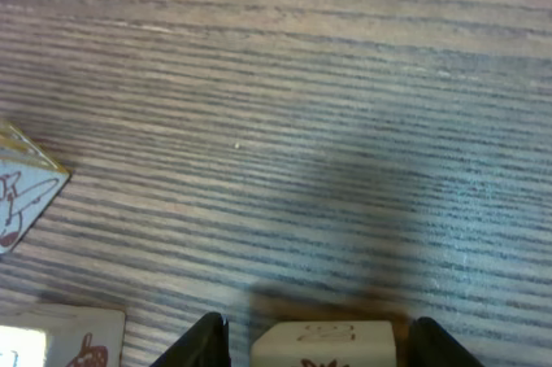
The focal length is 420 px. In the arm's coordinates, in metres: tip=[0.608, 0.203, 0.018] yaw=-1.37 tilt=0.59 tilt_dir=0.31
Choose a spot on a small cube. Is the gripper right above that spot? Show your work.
Small cube: pixel (322, 361)
Going straight down, the gripper lands at: (327, 338)
Gap right in the image ≈ -0.001 m
Gap up in the image ≈ -0.003 m
Image right, in the arm's axes = (cos(yaw), sin(yaw)) = (cos(-1.37), sin(-1.37)) = (0.199, -0.980)
Image up, in the arm's axes = (-sin(yaw), cos(yaw)) = (0.980, 0.199)
Move = gap right × image right + gap up × image up = -0.001 × (0.199, -0.980) + (-0.003) × (0.980, 0.199) = (-0.003, 0.000) m
Goal = tip + move = (0.608, 0.203) + (-0.003, 0.000) = (0.605, 0.203) m
Distance to move = √((-0.003)² + 0.000²) = 0.003 m
Lined up (within 0.02 m)? 0.003 < 0.02, so yes
